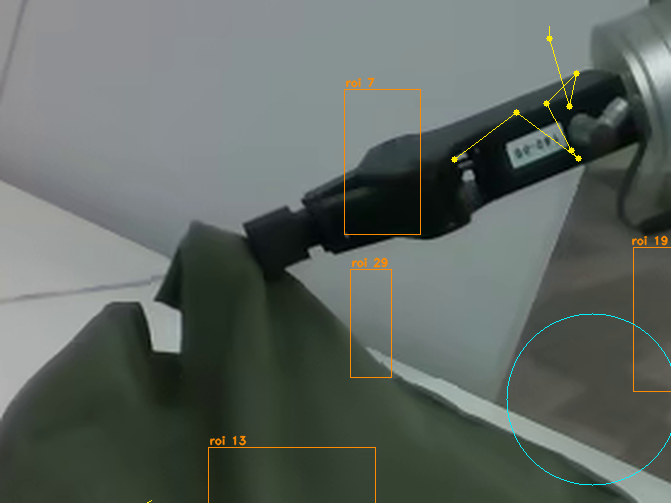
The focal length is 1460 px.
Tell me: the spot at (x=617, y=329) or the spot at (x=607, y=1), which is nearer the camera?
The spot at (x=607, y=1).

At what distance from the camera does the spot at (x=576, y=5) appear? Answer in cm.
86.2 centimeters.

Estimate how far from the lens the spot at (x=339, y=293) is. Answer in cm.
93.6 centimeters.

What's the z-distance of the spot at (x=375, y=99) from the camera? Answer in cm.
91.5 centimeters.

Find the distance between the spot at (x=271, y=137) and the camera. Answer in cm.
94.4 centimeters.

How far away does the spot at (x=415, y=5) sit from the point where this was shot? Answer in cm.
89.9 centimeters.

